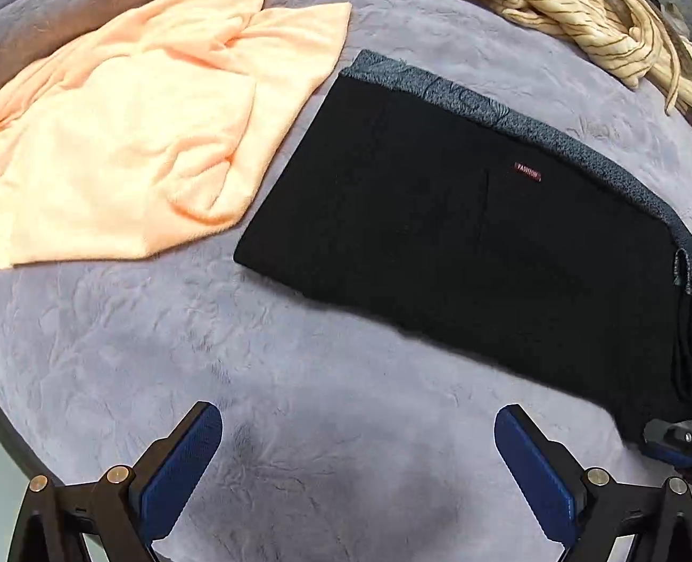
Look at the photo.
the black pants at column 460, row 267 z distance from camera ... 17.8 cm
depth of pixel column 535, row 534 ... 14.0 cm
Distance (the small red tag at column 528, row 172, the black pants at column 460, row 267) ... 9.1 cm
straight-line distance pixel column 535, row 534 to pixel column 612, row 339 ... 14.5 cm
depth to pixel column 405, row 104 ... 19.1 cm
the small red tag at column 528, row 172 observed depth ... 19.0 cm
